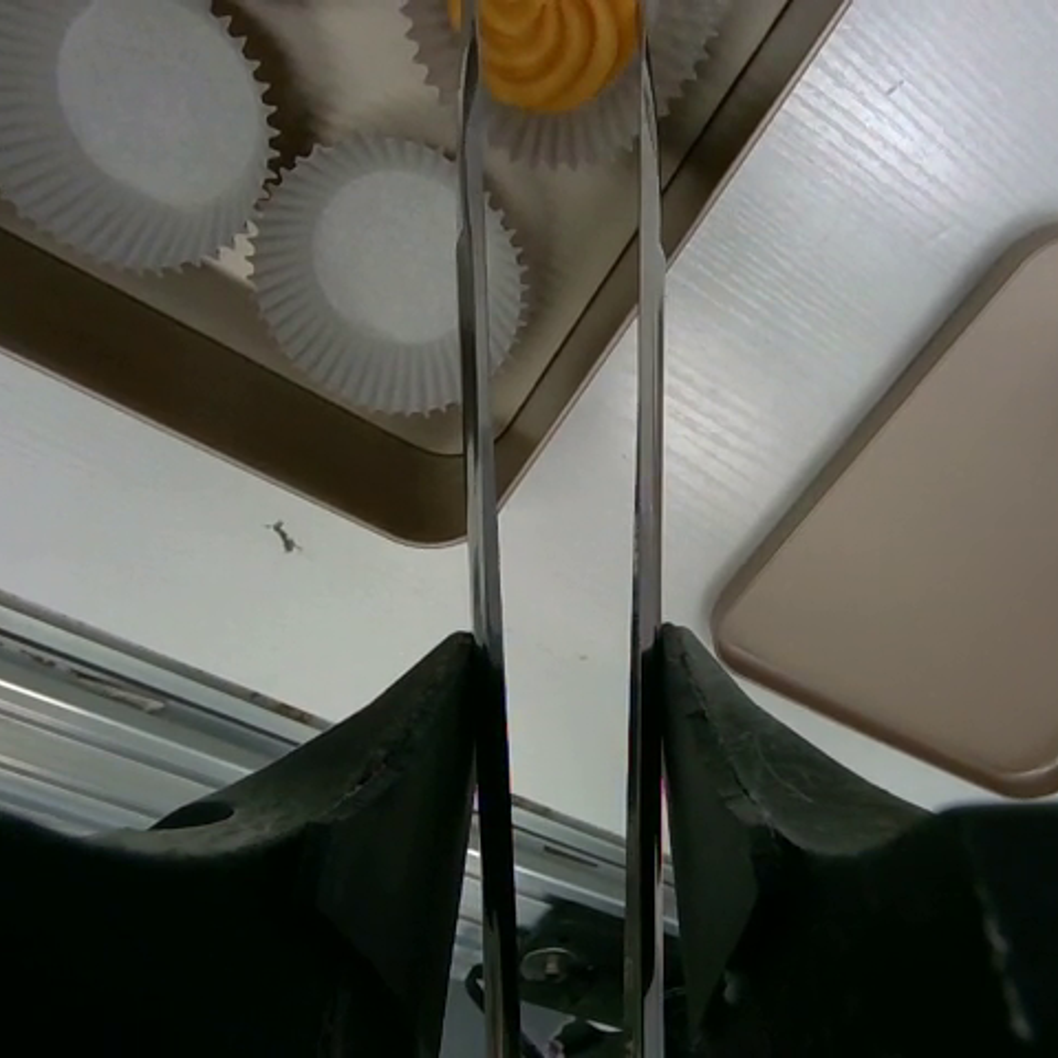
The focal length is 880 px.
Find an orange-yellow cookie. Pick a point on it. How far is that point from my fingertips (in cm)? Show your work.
Where the fingertips would meet: at (570, 647), depth ≈ 14.9 cm
Orange-yellow cookie: at (556, 54), depth ≈ 19.5 cm
Ahead = object depth − fingertip depth = 19.5 − 14.9 = 4.6 cm
Right of the fingertips ≈ -0.5 cm
Down from the fingertips ≈ -12.8 cm
Straight-line distance = √(ahead² + right² + down²) = √(4.6² + (-0.5)² + (-12.8)²) = 13.6 cm
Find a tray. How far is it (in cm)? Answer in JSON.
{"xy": [179, 351], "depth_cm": 23.8}
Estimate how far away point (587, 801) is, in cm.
37.3
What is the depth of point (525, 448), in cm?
24.9
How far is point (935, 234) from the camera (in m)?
0.250
